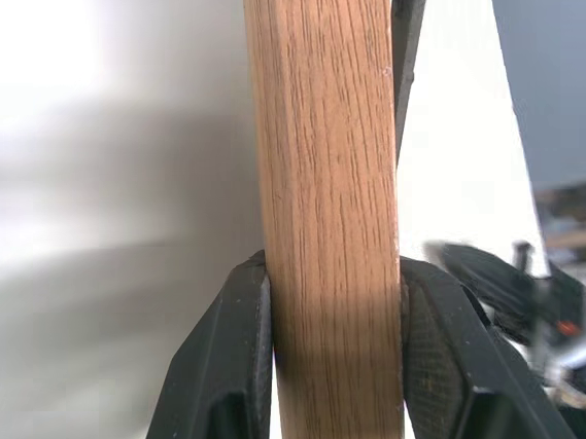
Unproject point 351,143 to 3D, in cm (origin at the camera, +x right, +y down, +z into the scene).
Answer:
(1.1, -1.4, 7.5)

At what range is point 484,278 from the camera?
270 mm

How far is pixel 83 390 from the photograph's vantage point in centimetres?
10.1

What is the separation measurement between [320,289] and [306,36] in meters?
0.047

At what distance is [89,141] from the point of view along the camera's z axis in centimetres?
11.7

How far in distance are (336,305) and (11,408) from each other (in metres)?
0.078

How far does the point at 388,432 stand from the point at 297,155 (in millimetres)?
56

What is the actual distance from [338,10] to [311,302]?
0.054 meters

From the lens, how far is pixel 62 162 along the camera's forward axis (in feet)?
0.362

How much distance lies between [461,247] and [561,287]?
2.71 inches

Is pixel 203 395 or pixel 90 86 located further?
pixel 90 86

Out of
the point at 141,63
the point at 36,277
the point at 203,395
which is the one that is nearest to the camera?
the point at 203,395

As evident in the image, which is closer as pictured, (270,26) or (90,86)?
(270,26)

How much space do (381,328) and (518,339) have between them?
25.9 centimetres

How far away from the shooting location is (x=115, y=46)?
0.430ft

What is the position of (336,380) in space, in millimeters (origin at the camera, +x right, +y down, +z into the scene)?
(8, 31, 75)

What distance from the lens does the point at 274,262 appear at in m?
0.078

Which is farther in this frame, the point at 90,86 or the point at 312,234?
the point at 90,86

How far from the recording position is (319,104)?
0.075m

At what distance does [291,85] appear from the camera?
75 millimetres

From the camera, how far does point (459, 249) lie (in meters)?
0.278

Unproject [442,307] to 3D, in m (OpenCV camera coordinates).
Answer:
(0.025, 0.015, 0.067)

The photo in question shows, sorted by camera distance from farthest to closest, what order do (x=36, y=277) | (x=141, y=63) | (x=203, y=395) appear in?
1. (x=141, y=63)
2. (x=36, y=277)
3. (x=203, y=395)
